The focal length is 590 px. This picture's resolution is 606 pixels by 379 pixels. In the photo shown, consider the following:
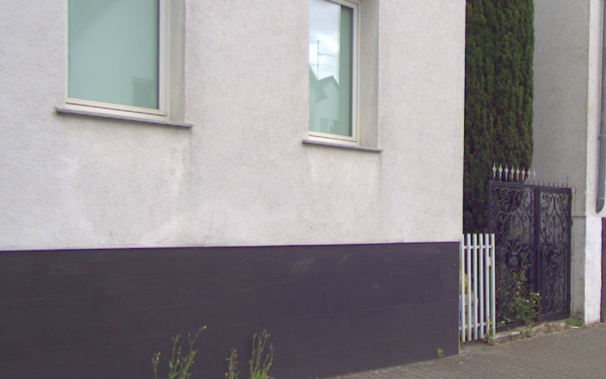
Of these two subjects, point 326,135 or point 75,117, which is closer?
point 75,117

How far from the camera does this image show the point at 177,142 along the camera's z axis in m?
4.40

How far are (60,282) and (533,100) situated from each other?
5962 millimetres

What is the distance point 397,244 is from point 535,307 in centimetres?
283

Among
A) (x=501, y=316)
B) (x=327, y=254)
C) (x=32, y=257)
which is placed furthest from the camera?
(x=501, y=316)

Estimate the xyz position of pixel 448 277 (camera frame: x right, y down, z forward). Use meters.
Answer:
(1.49, 0.87, 5.85)

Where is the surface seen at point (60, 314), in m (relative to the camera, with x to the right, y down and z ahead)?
(-1.49, 0.76, 3.87)

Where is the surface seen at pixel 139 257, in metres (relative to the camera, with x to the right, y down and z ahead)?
(-1.10, 0.45, 4.18)

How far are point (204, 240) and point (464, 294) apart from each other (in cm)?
356

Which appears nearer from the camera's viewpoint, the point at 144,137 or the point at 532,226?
the point at 144,137

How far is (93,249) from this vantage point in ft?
13.1

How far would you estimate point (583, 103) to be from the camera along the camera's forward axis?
7.76m

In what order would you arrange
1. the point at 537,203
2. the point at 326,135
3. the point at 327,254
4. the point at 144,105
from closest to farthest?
1. the point at 144,105
2. the point at 327,254
3. the point at 326,135
4. the point at 537,203

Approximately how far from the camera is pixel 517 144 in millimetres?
7211

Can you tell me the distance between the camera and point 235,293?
4.54 m

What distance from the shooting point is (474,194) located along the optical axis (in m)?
7.33

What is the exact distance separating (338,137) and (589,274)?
452cm

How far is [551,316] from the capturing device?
24.0 feet

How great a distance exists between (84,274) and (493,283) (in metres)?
4.45

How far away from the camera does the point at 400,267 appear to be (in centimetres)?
549

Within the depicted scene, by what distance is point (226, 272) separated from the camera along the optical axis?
449 centimetres

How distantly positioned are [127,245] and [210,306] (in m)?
0.74

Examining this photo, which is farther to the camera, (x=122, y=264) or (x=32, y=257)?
(x=122, y=264)
